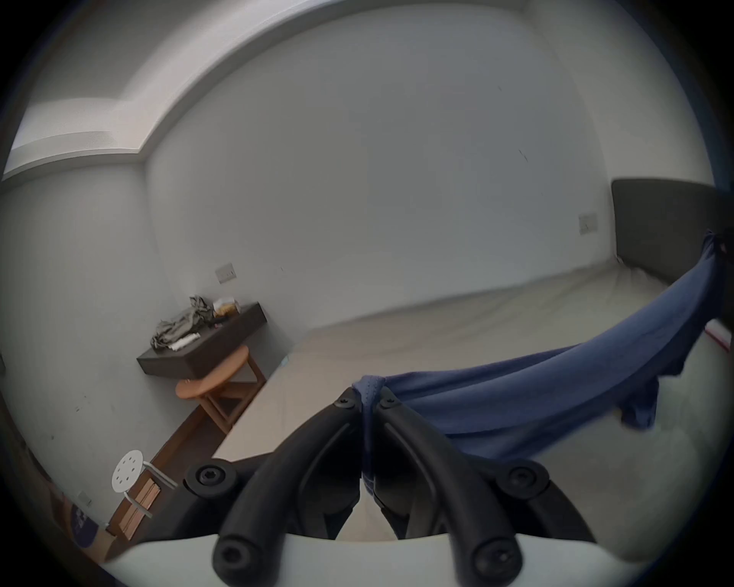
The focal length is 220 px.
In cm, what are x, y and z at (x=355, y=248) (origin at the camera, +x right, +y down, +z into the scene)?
(-5.6, -22.3, 103.2)

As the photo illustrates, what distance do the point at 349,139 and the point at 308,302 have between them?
87.4 cm

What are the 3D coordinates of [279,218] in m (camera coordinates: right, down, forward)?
(-0.459, -0.398, 1.034)

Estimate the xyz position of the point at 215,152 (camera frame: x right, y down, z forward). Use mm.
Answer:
(-940, -876, 932)

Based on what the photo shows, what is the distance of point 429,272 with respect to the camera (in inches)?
39.93

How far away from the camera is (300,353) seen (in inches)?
38.86

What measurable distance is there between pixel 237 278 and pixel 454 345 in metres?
1.25

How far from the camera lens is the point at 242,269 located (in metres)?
1.17

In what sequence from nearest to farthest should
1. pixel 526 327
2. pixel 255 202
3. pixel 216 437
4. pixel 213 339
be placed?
pixel 526 327, pixel 213 339, pixel 255 202, pixel 216 437

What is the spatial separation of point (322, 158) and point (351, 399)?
108.9 centimetres

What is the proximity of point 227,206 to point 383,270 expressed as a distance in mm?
989

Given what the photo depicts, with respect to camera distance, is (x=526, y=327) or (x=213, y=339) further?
(x=213, y=339)

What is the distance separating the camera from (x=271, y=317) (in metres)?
1.26

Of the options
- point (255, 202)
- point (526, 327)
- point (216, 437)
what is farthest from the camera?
point (216, 437)

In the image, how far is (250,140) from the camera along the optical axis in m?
0.89

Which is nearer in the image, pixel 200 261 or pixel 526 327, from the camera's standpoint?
pixel 526 327

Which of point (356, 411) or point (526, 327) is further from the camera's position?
point (526, 327)

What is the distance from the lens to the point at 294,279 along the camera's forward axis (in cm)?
114.3

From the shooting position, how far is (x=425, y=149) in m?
0.82

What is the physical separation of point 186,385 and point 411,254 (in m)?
1.24

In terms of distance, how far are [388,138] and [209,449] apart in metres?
2.20

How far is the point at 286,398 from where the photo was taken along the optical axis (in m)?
0.69

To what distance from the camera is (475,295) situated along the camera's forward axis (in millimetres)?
989
